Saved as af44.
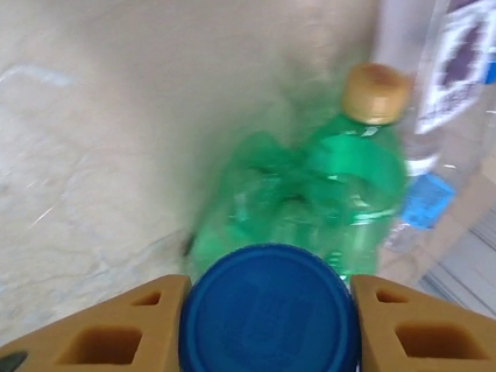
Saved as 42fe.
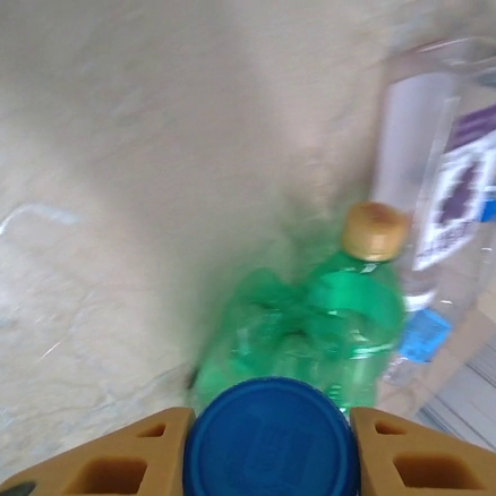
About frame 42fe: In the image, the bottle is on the right.
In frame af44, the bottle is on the right.
